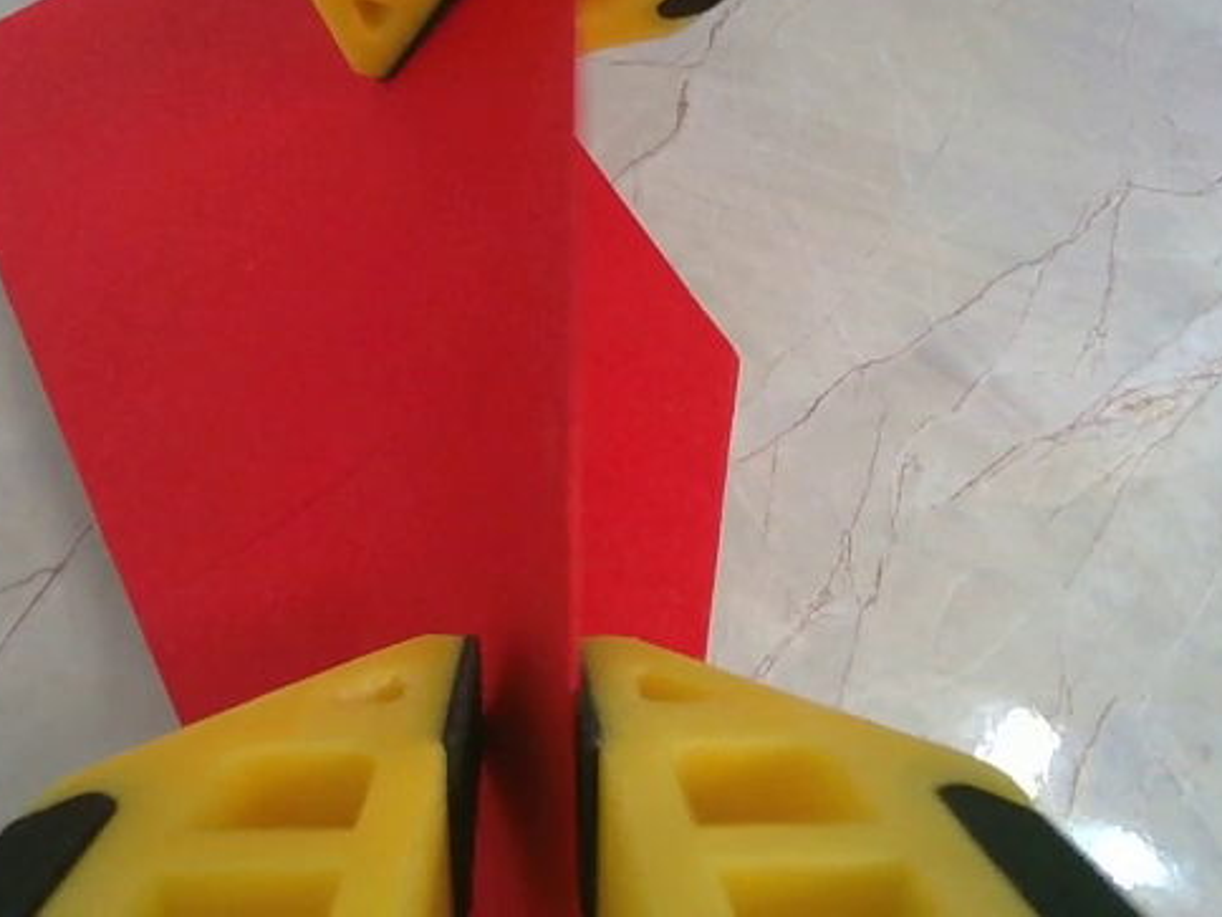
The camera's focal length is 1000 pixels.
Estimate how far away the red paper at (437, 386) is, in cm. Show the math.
Physical size ≈ 9.3 cm
Endpoints: (101, 522), (682, 288)
Apparent size = sqrt((682 - 101)^2 + (522 - 288)^2) = 626 px
Depth = focal length * physical size / apparent size = 1000 * 9.3 / 626 = 14.9 cm
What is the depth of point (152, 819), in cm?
6.1
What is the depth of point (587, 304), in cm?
15.7
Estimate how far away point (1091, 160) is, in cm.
19.2
